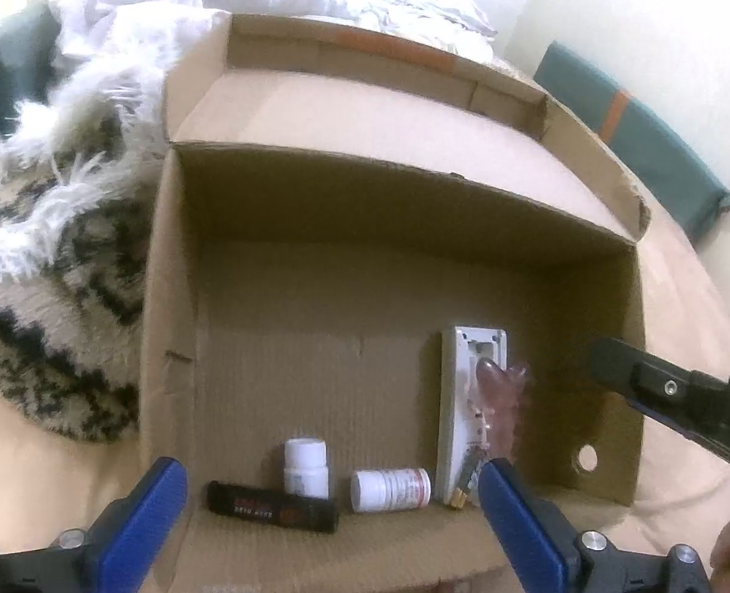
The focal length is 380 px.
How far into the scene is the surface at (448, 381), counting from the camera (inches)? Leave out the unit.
9.6
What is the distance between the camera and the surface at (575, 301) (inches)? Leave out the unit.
10.6
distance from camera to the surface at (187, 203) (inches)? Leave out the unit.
6.5
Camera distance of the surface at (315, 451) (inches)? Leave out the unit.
7.9
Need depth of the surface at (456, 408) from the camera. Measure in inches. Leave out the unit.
9.2
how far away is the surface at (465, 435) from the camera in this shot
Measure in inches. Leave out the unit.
9.1
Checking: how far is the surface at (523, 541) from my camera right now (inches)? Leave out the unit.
2.8
